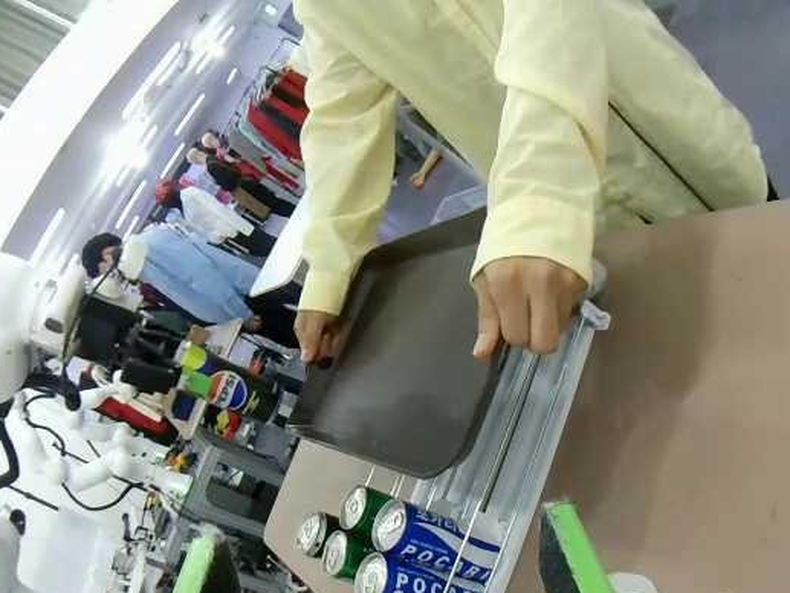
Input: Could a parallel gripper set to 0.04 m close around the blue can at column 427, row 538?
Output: No.
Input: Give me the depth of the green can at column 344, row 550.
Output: Approximately 0.555 m.
